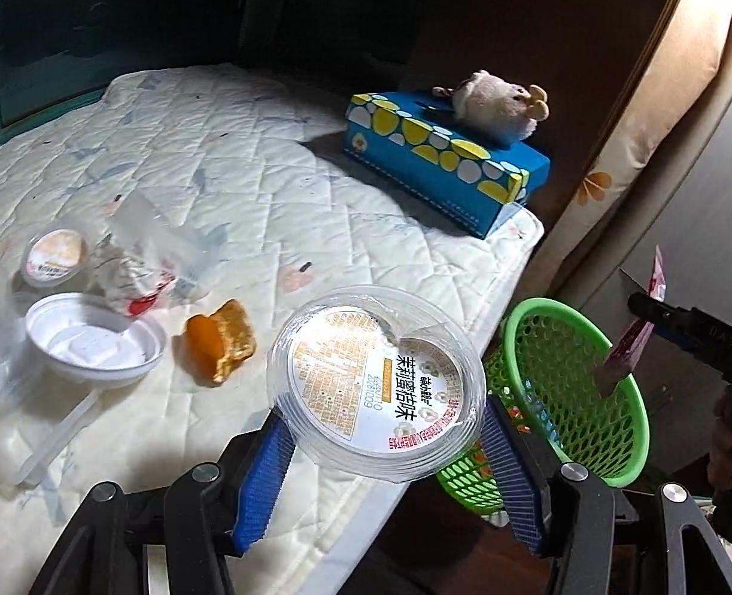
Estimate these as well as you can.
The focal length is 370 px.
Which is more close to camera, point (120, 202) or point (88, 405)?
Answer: point (88, 405)
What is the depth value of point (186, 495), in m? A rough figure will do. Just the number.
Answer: 0.06
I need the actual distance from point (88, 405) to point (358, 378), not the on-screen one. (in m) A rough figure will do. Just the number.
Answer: 0.17
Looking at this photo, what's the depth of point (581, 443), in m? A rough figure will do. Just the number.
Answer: 0.46
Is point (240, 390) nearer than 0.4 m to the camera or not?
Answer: Yes.
